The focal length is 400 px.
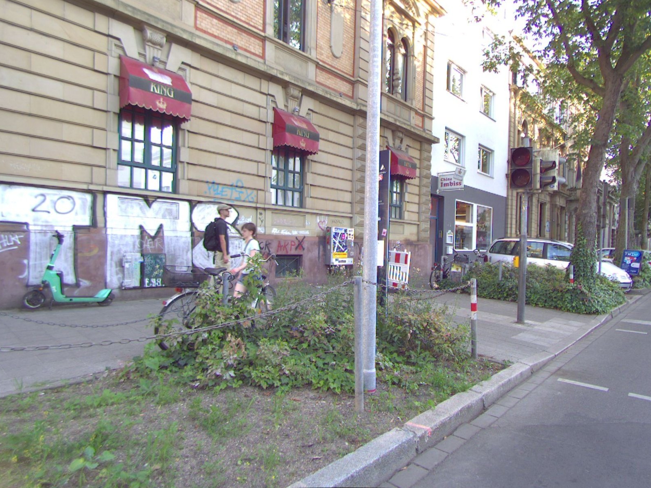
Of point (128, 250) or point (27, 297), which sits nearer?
point (27, 297)

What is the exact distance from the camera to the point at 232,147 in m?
9.26

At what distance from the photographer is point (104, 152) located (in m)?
7.39

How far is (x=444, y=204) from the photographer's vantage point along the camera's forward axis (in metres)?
16.8

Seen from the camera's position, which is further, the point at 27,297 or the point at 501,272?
the point at 501,272

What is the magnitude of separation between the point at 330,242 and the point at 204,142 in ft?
13.6

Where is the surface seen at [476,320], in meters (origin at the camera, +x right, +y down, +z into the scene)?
(2.80, 1.36, 7.28)

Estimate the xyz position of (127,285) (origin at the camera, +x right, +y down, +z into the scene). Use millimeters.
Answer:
(-3663, 742, 7615)

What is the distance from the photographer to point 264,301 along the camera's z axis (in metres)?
5.17

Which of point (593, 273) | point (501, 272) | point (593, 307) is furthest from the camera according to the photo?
point (593, 273)

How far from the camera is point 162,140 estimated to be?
26.9 feet

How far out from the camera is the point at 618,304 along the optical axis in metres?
9.96

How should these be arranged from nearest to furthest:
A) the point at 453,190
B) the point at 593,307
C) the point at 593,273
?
the point at 593,307 < the point at 593,273 < the point at 453,190

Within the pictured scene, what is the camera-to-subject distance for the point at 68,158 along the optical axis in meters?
7.03

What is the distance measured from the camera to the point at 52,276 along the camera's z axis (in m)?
6.50

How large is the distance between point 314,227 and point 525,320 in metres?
5.89

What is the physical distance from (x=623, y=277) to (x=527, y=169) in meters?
7.66

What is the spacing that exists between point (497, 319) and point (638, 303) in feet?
19.8

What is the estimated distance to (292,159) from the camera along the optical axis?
10.7 meters

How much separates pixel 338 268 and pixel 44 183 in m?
5.13

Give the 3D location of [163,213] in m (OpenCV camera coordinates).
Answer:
(-3.21, -0.58, 8.14)

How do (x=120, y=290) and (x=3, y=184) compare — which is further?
(x=120, y=290)

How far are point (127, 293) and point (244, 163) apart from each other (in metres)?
3.72
